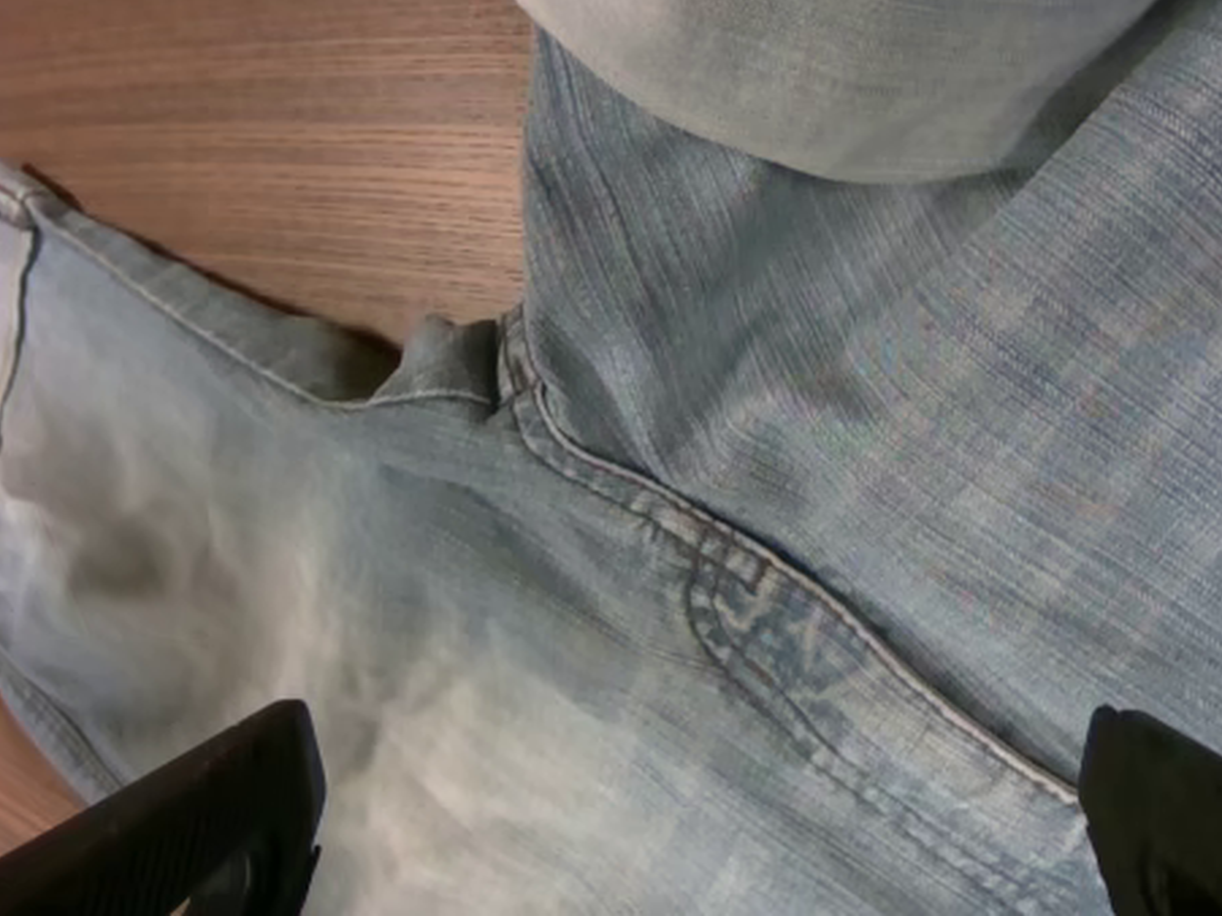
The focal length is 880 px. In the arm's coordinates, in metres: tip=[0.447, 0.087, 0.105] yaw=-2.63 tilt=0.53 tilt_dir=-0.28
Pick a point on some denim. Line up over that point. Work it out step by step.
Denim: at (925, 464)
Going straight down, the gripper lands at: (915, 553)
Offset right in the image ≈ 0.001 m
Offset up in the image ≈ 0.021 m
Image right, in the arm's axes = (cos(yaw), sin(yaw)) = (cos(-2.63), sin(-2.63)) = (-0.872, -0.490)
Image up, in the arm's axes = (-sin(yaw), cos(yaw)) = (0.490, -0.872)
Move = offset right * image right + offset up * image up = 0.001 * (-0.872, -0.490) + 0.021 * (0.490, -0.872) = (0.009, -0.019) m
New position = tip + move = (0.447, 0.087) + (0.009, -0.019) = (0.456, 0.068) m
Length of the move = sqrt(0.009^2 + (-0.019)^2) = 0.021 m
Lined up to begin with (within 0.02 m)? 0.021 >= 0.02, so no
